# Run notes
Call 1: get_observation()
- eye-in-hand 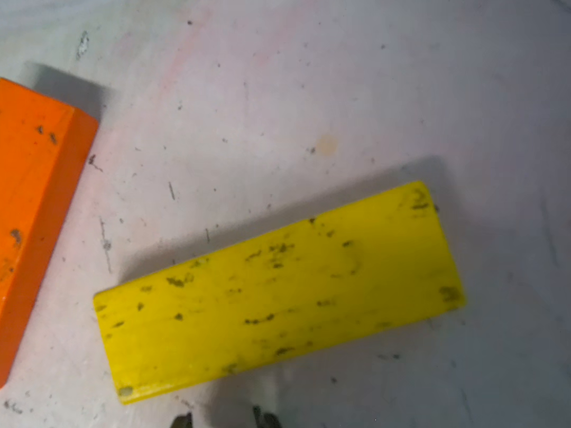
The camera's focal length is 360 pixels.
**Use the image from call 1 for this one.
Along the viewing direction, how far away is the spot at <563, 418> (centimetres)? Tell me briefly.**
Somewhere near 10.3 cm.

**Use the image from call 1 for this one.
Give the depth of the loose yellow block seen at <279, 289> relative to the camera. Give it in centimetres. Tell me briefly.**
Depth: 9.1 cm.

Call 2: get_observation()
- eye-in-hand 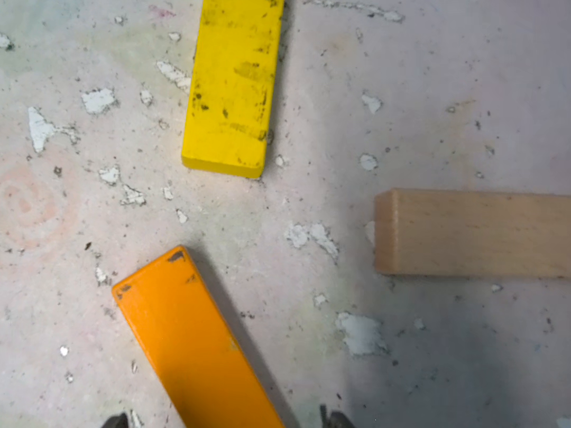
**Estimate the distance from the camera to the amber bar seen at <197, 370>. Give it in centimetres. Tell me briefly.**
11.6 cm from the camera.

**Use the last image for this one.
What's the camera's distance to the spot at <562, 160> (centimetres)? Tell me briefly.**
Maybe 17.9 cm.

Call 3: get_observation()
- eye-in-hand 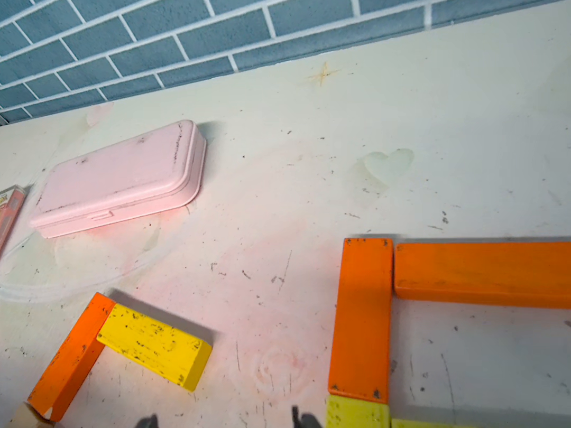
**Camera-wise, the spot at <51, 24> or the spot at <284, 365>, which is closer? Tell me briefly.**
Closer: the spot at <284, 365>

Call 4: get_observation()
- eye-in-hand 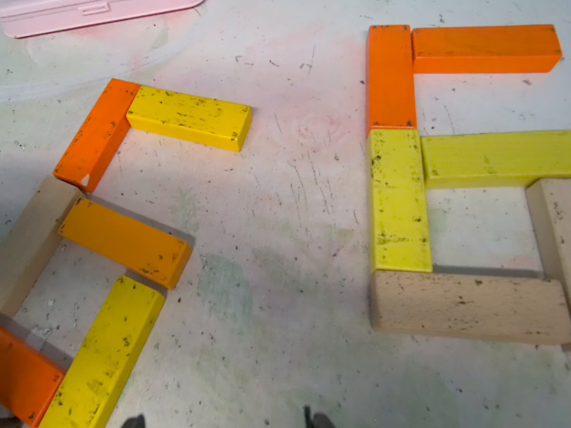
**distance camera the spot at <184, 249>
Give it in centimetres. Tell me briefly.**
Around 21.5 cm.

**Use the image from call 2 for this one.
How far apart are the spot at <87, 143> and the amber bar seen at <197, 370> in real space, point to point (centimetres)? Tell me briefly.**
approx 8.8 cm

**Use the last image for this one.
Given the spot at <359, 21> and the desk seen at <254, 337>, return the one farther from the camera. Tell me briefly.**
That's the spot at <359, 21>.

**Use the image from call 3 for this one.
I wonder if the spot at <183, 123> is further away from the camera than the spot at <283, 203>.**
Yep

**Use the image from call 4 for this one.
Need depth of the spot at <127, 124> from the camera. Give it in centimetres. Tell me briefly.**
Approximately 26.2 cm.

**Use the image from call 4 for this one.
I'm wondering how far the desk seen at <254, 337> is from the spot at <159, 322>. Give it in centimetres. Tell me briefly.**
I get 5.8 cm.

